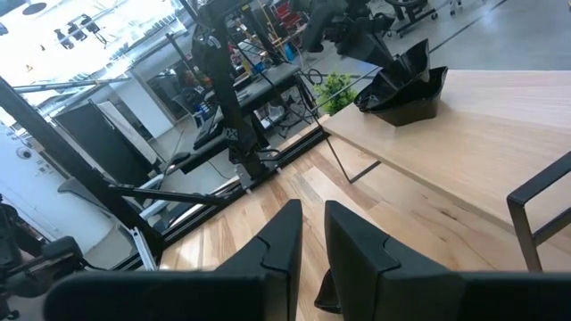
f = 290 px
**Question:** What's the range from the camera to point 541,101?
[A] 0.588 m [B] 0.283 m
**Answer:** [B] 0.283 m

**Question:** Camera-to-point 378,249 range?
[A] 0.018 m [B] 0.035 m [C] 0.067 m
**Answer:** [C] 0.067 m

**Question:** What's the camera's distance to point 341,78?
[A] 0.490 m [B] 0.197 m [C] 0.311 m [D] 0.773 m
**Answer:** [D] 0.773 m

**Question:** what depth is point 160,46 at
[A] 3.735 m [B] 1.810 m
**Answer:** [A] 3.735 m

